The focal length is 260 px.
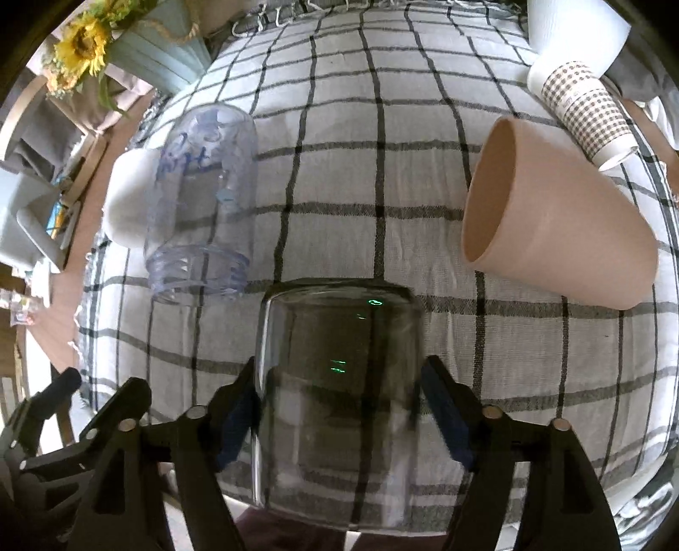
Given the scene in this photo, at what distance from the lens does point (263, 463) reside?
2.92 inches

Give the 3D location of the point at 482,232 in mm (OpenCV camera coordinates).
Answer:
(71, -30, 117)

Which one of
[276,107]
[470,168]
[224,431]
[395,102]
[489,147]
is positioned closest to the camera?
[224,431]

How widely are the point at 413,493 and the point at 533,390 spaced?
87 mm

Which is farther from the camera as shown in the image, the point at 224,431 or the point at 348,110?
the point at 348,110

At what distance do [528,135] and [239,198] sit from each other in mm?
133

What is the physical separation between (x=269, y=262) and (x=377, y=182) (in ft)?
0.27

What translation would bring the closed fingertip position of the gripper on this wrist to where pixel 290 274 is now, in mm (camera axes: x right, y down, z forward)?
(-32, -46, 19)

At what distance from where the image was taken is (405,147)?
149 mm

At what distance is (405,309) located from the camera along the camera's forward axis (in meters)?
0.09

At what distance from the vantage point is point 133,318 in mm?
175

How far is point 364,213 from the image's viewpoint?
0.15 m

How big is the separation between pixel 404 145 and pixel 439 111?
0.157ft

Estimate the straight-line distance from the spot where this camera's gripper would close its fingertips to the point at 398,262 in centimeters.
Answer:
5.9

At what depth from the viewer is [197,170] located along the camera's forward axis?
0.345ft

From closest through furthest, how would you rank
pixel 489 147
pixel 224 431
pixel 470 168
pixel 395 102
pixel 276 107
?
pixel 224 431 < pixel 489 147 < pixel 470 168 < pixel 395 102 < pixel 276 107

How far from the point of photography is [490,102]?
14.4cm

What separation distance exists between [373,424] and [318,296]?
0.05 metres

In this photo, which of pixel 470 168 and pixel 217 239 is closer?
pixel 217 239

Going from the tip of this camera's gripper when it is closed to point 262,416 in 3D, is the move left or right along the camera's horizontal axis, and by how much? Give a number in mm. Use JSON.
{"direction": "left", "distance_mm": 30}

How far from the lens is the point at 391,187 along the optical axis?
14.6 centimetres

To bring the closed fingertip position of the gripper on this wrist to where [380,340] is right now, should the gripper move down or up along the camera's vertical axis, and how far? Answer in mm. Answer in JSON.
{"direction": "up", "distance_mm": 20}

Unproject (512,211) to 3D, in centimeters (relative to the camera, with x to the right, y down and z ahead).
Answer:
(5.4, -2.6, 6.8)

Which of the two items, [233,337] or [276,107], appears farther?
[276,107]

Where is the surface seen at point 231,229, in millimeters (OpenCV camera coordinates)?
(-55, -30, 117)

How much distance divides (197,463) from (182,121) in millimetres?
173

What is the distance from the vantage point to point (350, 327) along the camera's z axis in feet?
0.29
